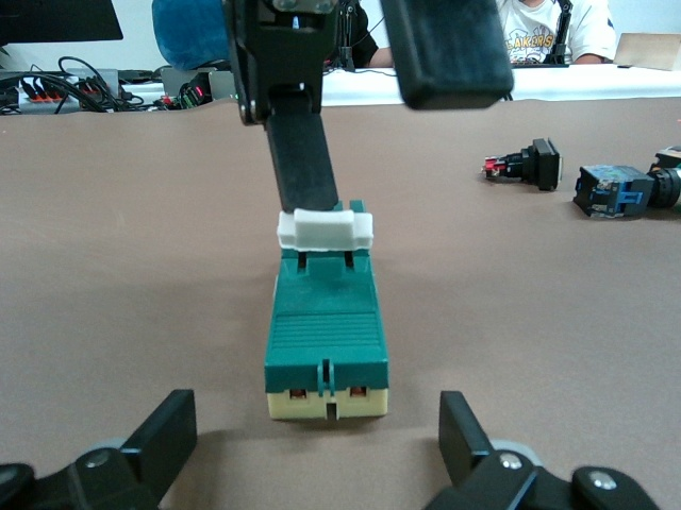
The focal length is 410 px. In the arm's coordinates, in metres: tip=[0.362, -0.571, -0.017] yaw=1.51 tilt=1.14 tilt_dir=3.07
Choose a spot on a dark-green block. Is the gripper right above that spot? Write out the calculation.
Dark-green block: pixel (324, 328)
Where the gripper would land: (317, 415)
Offset right in the image ≈ 0.003 m
Offset up in the image ≈ 0.010 m
Image right, in the arm's axes = (cos(yaw), sin(yaw)) = (cos(1.51), sin(1.51)) = (0.061, 0.998)
Image up, in the arm's axes = (-sin(yaw), cos(yaw)) = (-0.998, 0.061)
Move = offset right × image right + offset up × image up = 0.003 × (0.061, 0.998) + 0.010 × (-0.998, 0.061) = (-0.010, 0.004) m
New position = tip + move = (0.362, -0.571) + (-0.010, 0.004) = (0.352, -0.567) m
Length of the move = √((-0.010)² + 0.004²) = 0.011 m
Lined up (within 0.02 m)? 0.011 < 0.02, so yes
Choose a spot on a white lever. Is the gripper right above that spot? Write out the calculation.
White lever: pixel (324, 227)
Where the gripper would land: (317, 415)
Offset right in the image ≈ 0.004 m
Offset up in the image ≈ 0.055 m
Image right, in the arm's axes = (cos(yaw), sin(yaw)) = (cos(1.51), sin(1.51)) = (0.061, 0.998)
Image up, in the arm's axes = (-sin(yaw), cos(yaw)) = (-0.998, 0.061)
Move = offset right × image right + offset up × image up = 0.004 × (0.061, 0.998) + 0.055 × (-0.998, 0.061) = (-0.055, 0.007) m
New position = tip + move = (0.362, -0.571) + (-0.055, 0.007) = (0.307, -0.564) m
Length of the move = √((-0.055)² + 0.007²) = 0.055 m
Lined up (within 0.02 m)? 0.055 ≥ 0.02, so no
